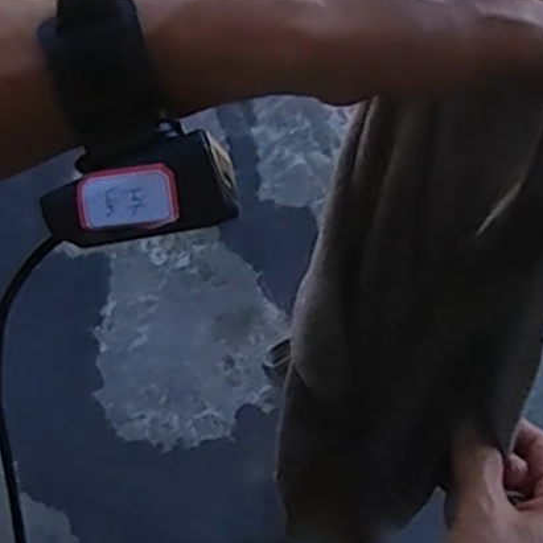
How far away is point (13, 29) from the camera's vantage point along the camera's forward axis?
275mm

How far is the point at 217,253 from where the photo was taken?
0.89 metres

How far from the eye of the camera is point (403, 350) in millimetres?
422

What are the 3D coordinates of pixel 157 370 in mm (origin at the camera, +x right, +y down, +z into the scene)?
(-116, 101, 799)

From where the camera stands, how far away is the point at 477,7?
0.28 m

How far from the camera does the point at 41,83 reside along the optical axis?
28.0cm

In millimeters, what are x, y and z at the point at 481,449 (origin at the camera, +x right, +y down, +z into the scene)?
(112, 95, 427)

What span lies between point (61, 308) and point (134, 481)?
21.4cm

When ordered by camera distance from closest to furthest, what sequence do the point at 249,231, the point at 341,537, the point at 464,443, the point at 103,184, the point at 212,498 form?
1. the point at 103,184
2. the point at 464,443
3. the point at 341,537
4. the point at 212,498
5. the point at 249,231

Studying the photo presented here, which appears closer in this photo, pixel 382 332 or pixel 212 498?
pixel 382 332

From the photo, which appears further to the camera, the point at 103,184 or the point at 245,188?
the point at 245,188

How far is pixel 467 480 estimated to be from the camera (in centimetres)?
41.4

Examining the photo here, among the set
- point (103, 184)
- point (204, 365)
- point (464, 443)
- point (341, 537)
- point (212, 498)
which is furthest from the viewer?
point (204, 365)

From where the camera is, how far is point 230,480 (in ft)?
2.38

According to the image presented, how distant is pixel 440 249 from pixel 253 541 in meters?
0.41

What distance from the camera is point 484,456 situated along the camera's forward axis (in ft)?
1.39

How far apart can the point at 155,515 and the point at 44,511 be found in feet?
0.33

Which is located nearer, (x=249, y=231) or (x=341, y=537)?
(x=341, y=537)

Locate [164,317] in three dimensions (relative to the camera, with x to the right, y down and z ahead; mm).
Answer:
(-115, 50, 842)

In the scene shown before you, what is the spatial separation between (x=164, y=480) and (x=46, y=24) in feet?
1.75

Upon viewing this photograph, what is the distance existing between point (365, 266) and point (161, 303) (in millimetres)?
487

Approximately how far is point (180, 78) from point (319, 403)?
22.8 cm

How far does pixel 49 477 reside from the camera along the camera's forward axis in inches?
28.72
